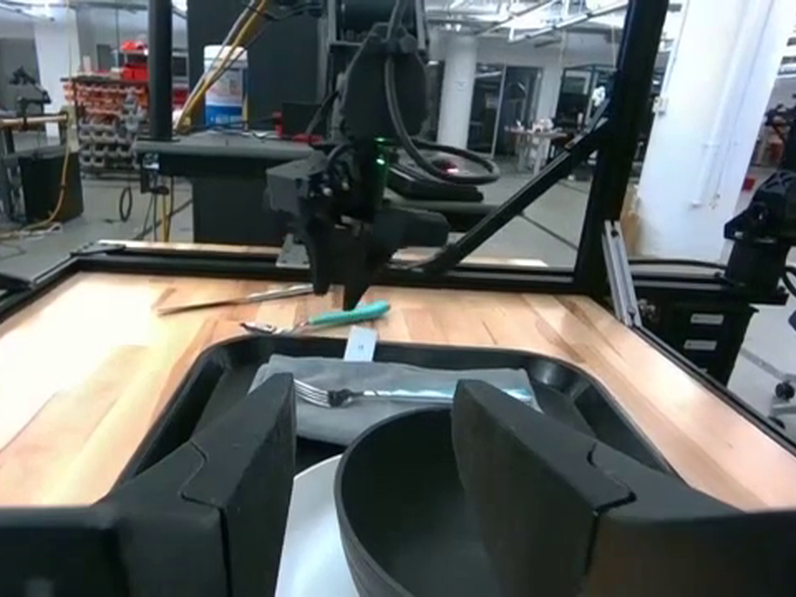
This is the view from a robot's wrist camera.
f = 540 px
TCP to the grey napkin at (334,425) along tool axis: 26.2 centimetres
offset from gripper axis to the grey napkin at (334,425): Left by 0.5 centimetres; down by 17.4 centimetres
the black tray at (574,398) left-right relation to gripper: Right
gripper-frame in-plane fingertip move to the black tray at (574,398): Right by 21.6 centimetres; down by 19.3 centimetres
